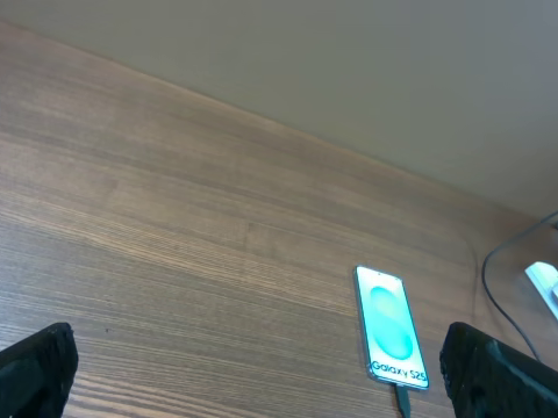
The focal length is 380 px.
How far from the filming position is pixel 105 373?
28.3 centimetres

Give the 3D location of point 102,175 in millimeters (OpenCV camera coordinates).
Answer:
(-203, -38, 425)

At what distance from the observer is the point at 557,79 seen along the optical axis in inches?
25.29

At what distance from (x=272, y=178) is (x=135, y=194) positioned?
0.673 feet

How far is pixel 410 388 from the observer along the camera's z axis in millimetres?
391

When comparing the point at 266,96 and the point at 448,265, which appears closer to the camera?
the point at 448,265

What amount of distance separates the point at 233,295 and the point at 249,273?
37 millimetres

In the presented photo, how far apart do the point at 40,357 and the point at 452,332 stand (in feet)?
0.314

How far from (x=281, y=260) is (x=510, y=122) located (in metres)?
0.533

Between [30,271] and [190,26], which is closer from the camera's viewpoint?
[30,271]

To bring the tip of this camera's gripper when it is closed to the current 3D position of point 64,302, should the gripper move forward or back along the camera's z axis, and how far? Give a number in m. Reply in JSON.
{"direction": "forward", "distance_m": 0.211}

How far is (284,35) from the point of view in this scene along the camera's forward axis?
592 millimetres

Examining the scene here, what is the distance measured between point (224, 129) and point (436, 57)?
361 mm

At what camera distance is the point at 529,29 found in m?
0.590

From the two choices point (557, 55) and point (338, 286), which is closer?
point (338, 286)

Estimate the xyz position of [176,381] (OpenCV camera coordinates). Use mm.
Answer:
(-84, 140, 300)

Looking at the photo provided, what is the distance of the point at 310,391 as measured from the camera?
342 mm

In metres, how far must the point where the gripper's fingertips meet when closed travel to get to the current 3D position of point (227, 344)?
0.265

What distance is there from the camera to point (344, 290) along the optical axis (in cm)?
45.2

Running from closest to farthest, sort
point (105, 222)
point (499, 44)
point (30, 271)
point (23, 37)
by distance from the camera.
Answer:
point (30, 271) < point (105, 222) < point (23, 37) < point (499, 44)

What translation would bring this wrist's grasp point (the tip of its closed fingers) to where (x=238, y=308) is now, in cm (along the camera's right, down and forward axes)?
(-3.5, 6.5, 27.9)

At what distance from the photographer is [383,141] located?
72.0 cm

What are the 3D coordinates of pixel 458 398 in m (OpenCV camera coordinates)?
(0.043, 0.045, 0.091)

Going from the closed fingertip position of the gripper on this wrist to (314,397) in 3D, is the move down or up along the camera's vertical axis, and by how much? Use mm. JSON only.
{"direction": "down", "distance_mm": 137}

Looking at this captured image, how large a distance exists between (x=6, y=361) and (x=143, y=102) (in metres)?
0.552

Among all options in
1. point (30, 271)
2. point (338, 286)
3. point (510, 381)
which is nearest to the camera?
point (510, 381)

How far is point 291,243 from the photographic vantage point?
474 millimetres
